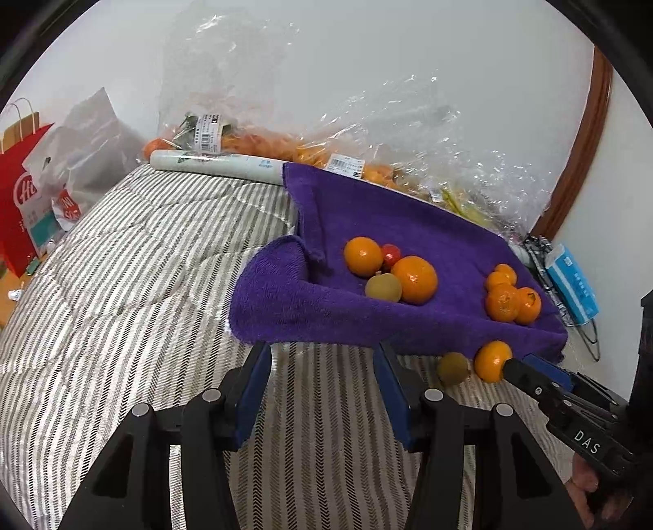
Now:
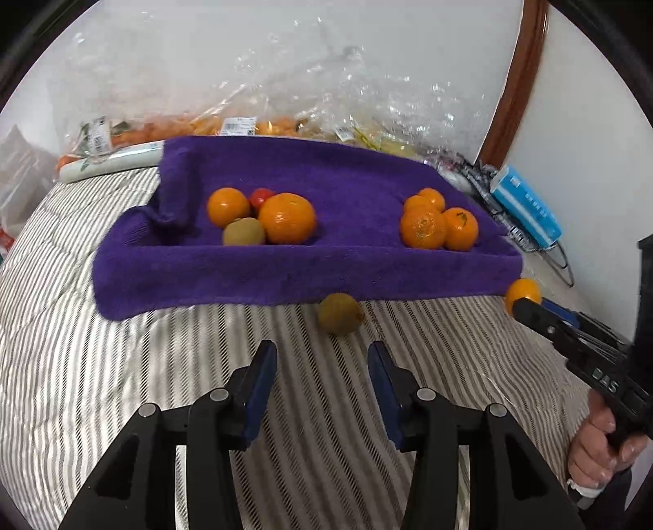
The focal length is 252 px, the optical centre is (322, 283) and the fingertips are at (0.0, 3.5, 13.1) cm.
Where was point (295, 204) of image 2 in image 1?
[424, 269]
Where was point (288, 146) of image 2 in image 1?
[397, 201]
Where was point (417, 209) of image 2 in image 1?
[502, 286]
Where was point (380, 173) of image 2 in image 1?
[466, 241]
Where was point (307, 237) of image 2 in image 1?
[427, 299]
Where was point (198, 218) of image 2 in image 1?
[328, 257]
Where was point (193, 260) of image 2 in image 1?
[355, 307]
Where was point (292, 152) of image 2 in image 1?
[398, 207]
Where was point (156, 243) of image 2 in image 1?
[308, 278]
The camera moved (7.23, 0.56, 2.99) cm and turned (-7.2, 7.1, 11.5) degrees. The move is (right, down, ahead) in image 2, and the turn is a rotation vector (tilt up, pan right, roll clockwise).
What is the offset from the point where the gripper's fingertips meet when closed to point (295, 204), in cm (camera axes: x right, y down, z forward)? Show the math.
Match in image 1: (424, 269)
Lens distortion: too large to triangulate
Depth by eye: about 16.8 cm
Right of the camera: about -1.9 cm
Down from the camera: about -5.4 cm
From the fingertips = (right, down, depth) - fingertips = (-1.9, -5.4, 16.8) - (0.0, 3.5, 13.1) = (-1.9, -8.9, 3.7) cm
Between the fingers? no
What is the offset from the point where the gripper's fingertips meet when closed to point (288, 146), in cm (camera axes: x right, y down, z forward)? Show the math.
Match in image 1: (397, 201)
Lens distortion: too large to triangulate
Depth by eye: about 26.5 cm
Right of the camera: about -4.0 cm
Down from the camera: about -16.2 cm
From the fingertips = (right, down, depth) - fingertips = (-4.0, -16.2, 26.5) - (0.0, 3.5, 13.1) = (-4.0, -19.7, 13.4) cm
Between the fingers? no
